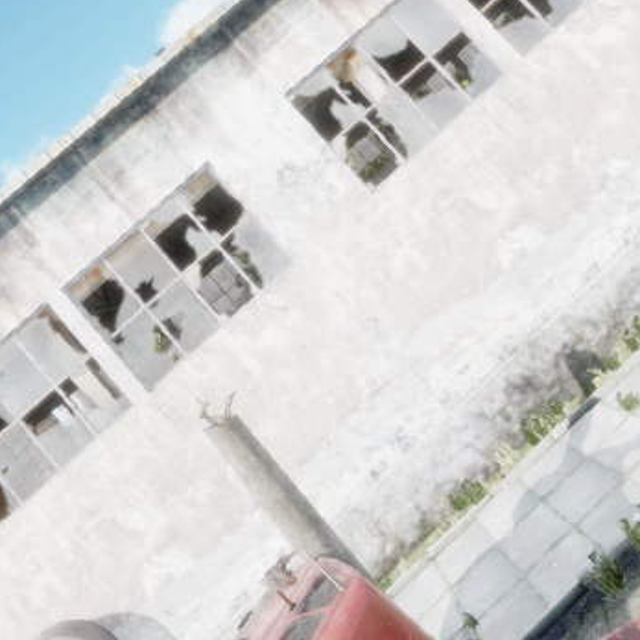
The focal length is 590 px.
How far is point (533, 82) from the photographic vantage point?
1145 cm

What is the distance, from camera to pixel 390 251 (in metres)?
11.5

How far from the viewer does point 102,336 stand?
11.2 meters

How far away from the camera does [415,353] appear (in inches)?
458

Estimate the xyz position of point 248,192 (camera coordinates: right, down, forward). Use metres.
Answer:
(-1.42, -2.53, 11.17)

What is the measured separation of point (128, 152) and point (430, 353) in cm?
701

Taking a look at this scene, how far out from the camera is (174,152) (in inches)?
433

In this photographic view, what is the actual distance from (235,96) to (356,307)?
15.6ft

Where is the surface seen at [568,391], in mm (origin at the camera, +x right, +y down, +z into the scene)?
(4653, 1225, 11899)

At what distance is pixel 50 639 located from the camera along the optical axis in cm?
1076

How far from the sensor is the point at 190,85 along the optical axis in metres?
10.9

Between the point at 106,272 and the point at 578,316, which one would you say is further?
the point at 106,272

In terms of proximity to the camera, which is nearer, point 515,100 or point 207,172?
point 515,100

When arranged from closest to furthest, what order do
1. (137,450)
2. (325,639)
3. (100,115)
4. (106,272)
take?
1. (325,639)
2. (100,115)
3. (137,450)
4. (106,272)

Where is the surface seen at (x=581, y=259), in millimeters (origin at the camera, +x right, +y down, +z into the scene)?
(5018, -1280, 11758)

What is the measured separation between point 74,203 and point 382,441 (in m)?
7.43

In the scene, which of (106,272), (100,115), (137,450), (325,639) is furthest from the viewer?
(106,272)

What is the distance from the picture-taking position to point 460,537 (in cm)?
1109

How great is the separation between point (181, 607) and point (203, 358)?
14.7 feet

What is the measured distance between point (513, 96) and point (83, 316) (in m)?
9.43

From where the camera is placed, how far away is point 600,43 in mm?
11501

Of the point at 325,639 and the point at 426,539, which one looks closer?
the point at 325,639

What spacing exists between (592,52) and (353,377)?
801cm
